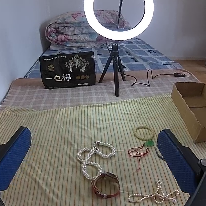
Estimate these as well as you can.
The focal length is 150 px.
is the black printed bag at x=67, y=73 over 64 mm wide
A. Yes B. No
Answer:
A
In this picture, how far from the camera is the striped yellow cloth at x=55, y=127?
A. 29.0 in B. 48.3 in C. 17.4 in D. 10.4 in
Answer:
C
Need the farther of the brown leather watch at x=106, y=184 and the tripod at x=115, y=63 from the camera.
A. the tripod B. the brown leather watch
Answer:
A
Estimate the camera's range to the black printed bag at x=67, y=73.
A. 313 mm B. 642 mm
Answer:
B
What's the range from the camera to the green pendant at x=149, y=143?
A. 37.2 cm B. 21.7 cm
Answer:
A
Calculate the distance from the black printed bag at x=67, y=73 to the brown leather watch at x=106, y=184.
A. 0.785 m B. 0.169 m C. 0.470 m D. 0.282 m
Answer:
C
